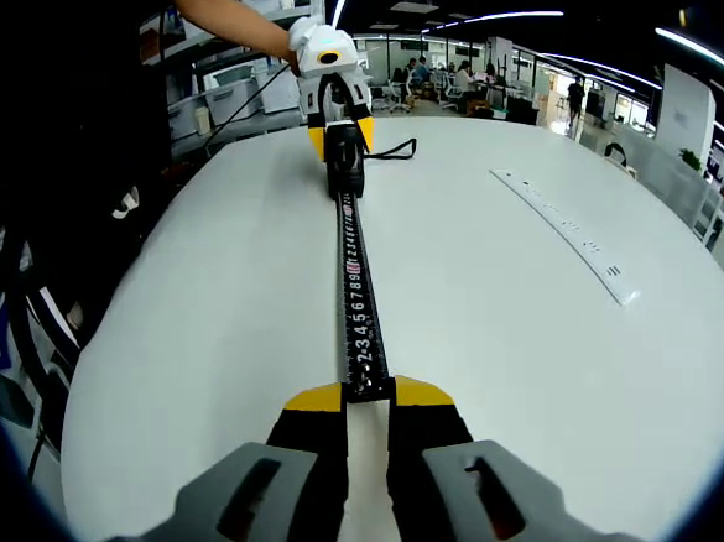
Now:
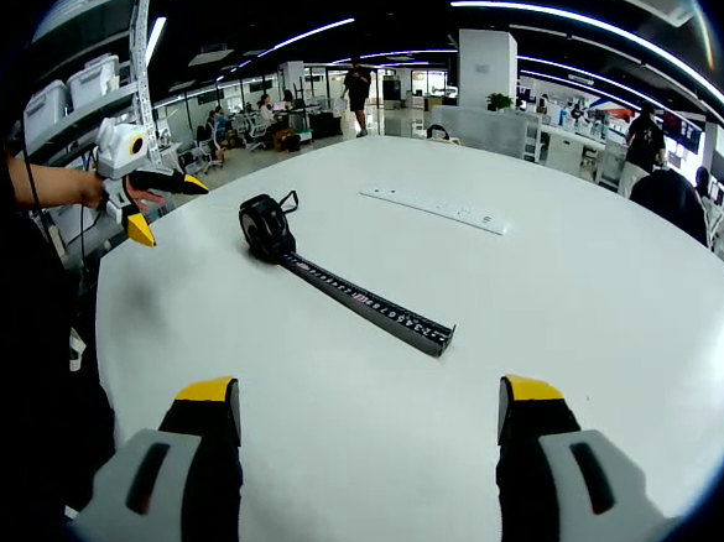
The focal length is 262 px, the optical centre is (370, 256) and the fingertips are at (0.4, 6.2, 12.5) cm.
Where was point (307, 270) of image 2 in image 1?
[346, 215]
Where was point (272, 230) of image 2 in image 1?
[338, 162]
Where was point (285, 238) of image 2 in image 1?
[353, 175]
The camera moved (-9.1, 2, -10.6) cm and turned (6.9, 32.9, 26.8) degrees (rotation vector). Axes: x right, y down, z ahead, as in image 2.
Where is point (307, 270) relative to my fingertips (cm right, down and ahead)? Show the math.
Match in image 1: (346, 215)
Lens distortion: small
Without the rotation = (346, 215) rotated by (-6.9, -32.9, -26.8) degrees = (158, 301)
Disparity in x = 158 − 307 = -149 px
Pixels from centre = 158 − 370 = -212 px
Depth = (focal length × move right − pixels from centre × move ahead) / disparity = (262 × (-9.1) − (-212) × (-10.6)) / (-149) = (-2384.2 − 2247.2) / (-149) = -4631.4 / (-149) = 31.1 cm
Right of the camera = (x − centre x) × depth / focal length = (307 − 370) × 31.1 / 262 = -7.5 cm
Down from the camera = (y − centre y) × depth / focal length = (270 − 256) × 31.1 / 262 = 1.7 cm
Offset = (right, down, depth) − fingertips = (-7.5, 1.7, 31.1) − (0.4, 6.2, 12.5) = (-7.9, -4.5, 18.6) cm
Would closing now pinch that exact spot? no
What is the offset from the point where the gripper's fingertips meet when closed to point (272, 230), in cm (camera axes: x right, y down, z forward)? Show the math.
Match in image 1: (338, 162)
Lens distortion: small
Without the rotation = (338, 162) rotated by (-6.9, -32.9, -26.8) degrees = (112, 245)
Disparity in x = 112 − 272 = -160 px
Pixels from centre = 112 − 370 = -258 px
Depth = (focal length × move right − pixels from centre × move ahead) / disparity = (262 × (-9.1) − (-258) × (-10.6)) / (-160) = (-2384.2 − 2734.8) / (-160) = -5119 / (-160) = 32.0 cm
Right of the camera ≈ -12.5 cm
Down from the camera ≈ -3.4 cm
Offset = (right, down, depth) − fingertips = (-12.5, -3.4, 32.0) − (0.4, 6.2, 12.5) = (-12.9, -9.6, 19.5) cm
Would closing now pinch that exact spot? no
